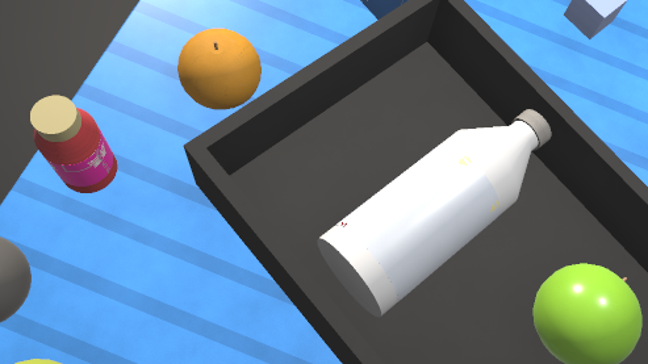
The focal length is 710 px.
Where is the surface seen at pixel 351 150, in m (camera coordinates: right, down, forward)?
(0.025, -0.027, 0.614)

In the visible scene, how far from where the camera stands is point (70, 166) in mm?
544

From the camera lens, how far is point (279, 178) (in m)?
0.60

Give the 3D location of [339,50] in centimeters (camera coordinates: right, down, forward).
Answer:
(1.3, -10.5, 56.8)

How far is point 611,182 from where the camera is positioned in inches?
21.62

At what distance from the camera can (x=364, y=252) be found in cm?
46.8

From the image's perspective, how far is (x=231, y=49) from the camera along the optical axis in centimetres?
58.0

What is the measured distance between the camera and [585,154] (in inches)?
21.92

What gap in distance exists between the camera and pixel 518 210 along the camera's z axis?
1.965 ft

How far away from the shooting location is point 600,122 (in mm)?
639

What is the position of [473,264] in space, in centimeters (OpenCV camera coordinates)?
(12.5, 6.9, 57.9)

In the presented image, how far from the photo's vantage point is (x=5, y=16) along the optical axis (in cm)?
151.1
